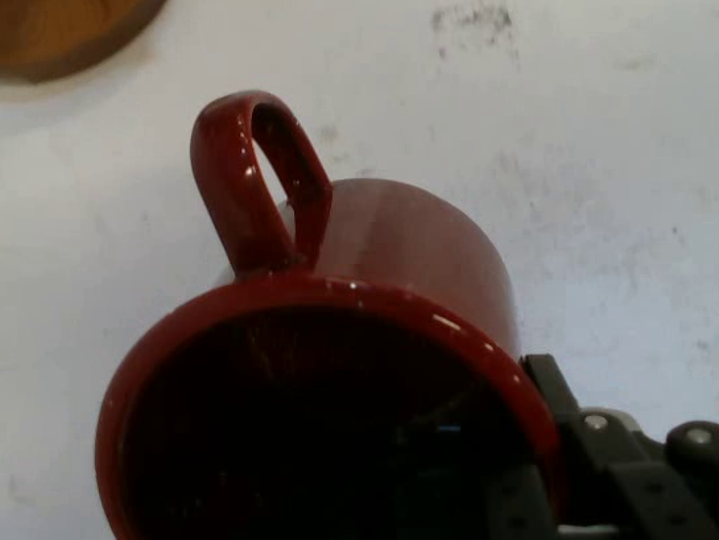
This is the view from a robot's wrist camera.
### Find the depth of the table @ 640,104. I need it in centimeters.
32.3 cm

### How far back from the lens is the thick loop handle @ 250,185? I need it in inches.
5.6 in

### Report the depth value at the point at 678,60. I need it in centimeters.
32.6 cm

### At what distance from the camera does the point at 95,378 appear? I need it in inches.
12.9 in

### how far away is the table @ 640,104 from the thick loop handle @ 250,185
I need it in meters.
0.230 m

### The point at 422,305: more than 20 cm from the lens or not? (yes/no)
no

